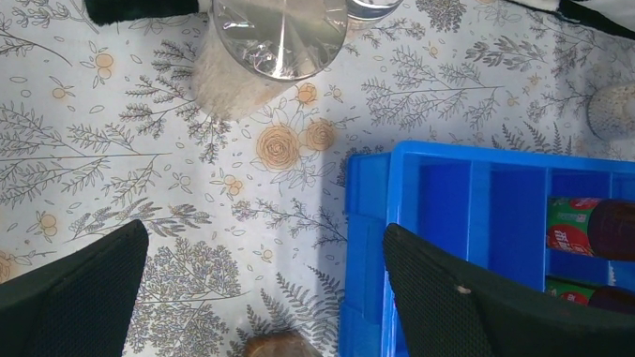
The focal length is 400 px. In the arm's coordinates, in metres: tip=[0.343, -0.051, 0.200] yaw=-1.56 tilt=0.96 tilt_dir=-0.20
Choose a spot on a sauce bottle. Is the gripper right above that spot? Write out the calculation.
Sauce bottle: pixel (613, 230)
Spot straight below the gripper: (201, 211)
Error right in the image ≈ 0.314 m
Error up in the image ≈ -0.013 m
Image right, in the arm's axes = (cos(yaw), sin(yaw)) = (cos(-1.56), sin(-1.56)) = (0.011, -1.000)
Image up, in the arm's axes = (-sin(yaw), cos(yaw)) = (1.000, 0.011)
Move = error right × image right + error up × image up = 0.314 × (0.011, -1.000) + (-0.013) × (1.000, 0.011) = (-0.010, -0.314) m
New position = tip + move = (0.343, -0.051) + (-0.010, -0.314) = (0.333, -0.365) m
Distance to move = √((-0.010)² + (-0.314)²) = 0.314 m
Lined up (within 0.02 m)? 0.314 ≥ 0.02, so no
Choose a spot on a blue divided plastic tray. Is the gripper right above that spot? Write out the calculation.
Blue divided plastic tray: pixel (431, 187)
Spot straight below the gripper: (201, 211)
Error right in the image ≈ 0.210 m
Error up in the image ≈ 0.022 m
Image right, in the arm's axes = (cos(yaw), sin(yaw)) = (cos(-1.56), sin(-1.56)) = (0.011, -1.000)
Image up, in the arm's axes = (-sin(yaw), cos(yaw)) = (1.000, 0.011)
Move = error right × image right + error up × image up = 0.210 × (0.011, -1.000) + 0.022 × (1.000, 0.011) = (0.024, -0.210) m
New position = tip + move = (0.343, -0.051) + (0.024, -0.210) = (0.367, -0.261) m
Distance to move = √(0.024² + (-0.210)²) = 0.211 m
Lined up (within 0.02 m)? 0.211 ≥ 0.02, so no
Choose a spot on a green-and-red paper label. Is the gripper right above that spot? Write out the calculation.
Green-and-red paper label: pixel (569, 211)
Spot straight below the gripper: (201, 211)
Error right in the image ≈ 0.313 m
Error up in the image ≈ 0.001 m
Image right, in the arm's axes = (cos(yaw), sin(yaw)) = (cos(-1.56), sin(-1.56)) = (0.011, -1.000)
Image up, in the arm's axes = (-sin(yaw), cos(yaw)) = (1.000, 0.011)
Move = error right × image right + error up × image up = 0.313 × (0.011, -1.000) + 0.001 × (1.000, 0.011) = (0.004, -0.313) m
New position = tip + move = (0.343, -0.051) + (0.004, -0.313) = (0.347, -0.364) m
Distance to move = √(0.004² + (-0.313)²) = 0.313 m
Lined up (within 0.02 m)? 0.313 ≥ 0.02, so no
